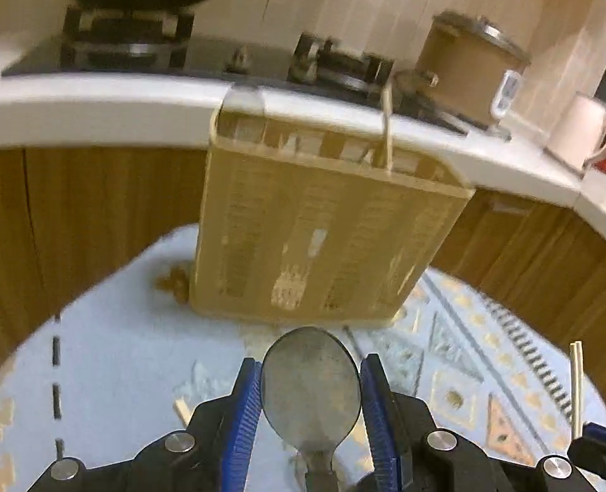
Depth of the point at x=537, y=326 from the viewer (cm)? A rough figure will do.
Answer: 87 centimetres
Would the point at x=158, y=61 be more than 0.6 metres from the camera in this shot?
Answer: no
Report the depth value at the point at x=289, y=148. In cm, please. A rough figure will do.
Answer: 29 centimetres
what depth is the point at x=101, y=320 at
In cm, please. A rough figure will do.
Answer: 26 centimetres
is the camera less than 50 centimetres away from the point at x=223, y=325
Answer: yes
